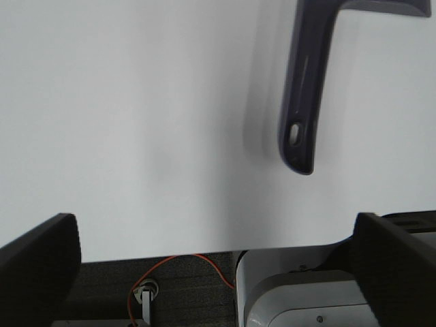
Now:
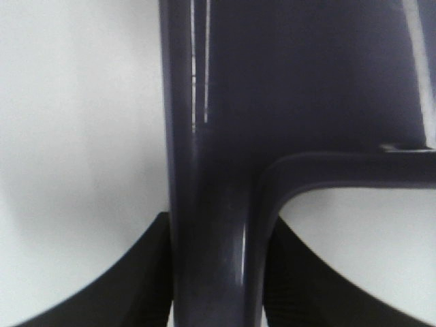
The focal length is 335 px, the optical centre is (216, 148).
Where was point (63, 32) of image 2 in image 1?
out of view
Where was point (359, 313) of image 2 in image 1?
on the gripper
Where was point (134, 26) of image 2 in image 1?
out of view
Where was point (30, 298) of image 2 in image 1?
[192, 79]
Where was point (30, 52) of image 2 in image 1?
out of view
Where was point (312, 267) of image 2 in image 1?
on the gripper
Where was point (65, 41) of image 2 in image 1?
out of view
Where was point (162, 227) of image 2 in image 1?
on the gripper
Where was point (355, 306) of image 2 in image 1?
on the gripper
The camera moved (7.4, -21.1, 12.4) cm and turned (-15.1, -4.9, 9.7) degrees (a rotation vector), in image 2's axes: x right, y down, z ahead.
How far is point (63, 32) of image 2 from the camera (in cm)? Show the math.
In image 1: out of view, so can't triangulate
Estimated depth: about 12.6 cm
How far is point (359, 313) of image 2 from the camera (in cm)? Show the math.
In image 1: it moves with the camera, so can't triangulate
Estimated depth: about 6.4 cm
